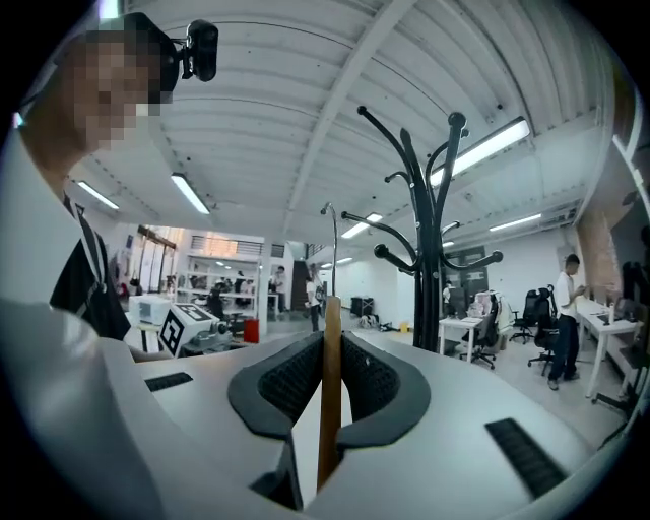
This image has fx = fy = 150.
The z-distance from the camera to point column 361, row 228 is 2.83 meters.
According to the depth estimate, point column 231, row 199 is 2.67 meters from the camera.
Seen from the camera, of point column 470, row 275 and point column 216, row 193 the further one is point column 470, row 275.
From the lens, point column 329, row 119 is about 1.05 meters away.
